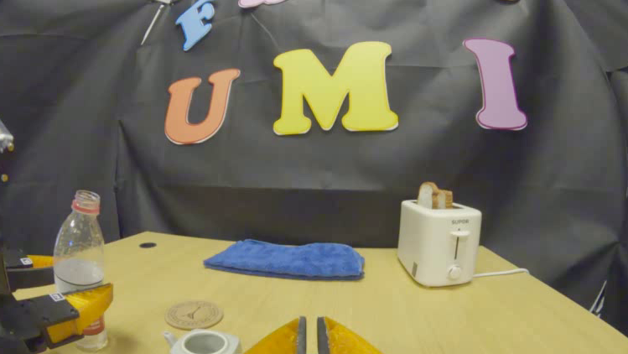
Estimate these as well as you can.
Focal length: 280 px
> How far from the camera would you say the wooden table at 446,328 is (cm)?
30.5 centimetres, roughly.
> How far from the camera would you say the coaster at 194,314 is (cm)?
35.3 centimetres, roughly.
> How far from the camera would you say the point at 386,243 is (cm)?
74.4 centimetres, roughly.
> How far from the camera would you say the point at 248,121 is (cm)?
88.5 centimetres, roughly.
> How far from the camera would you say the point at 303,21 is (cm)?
83.4 centimetres, roughly.
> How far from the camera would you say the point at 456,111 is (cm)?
64.7 centimetres, roughly.
